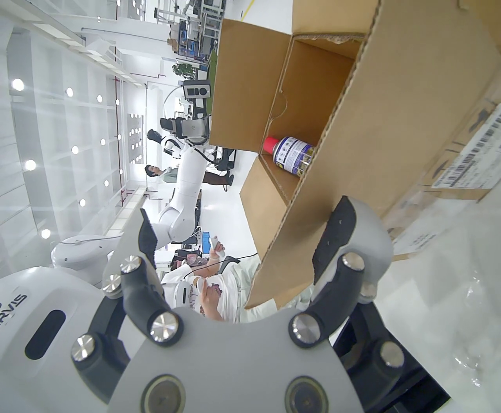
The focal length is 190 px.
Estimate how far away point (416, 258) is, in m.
0.265
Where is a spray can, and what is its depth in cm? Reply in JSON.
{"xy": [291, 154], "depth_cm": 35.8}
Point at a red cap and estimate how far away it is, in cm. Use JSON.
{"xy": [270, 142], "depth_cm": 40.0}
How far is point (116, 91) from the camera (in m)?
6.154
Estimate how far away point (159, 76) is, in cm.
599.2
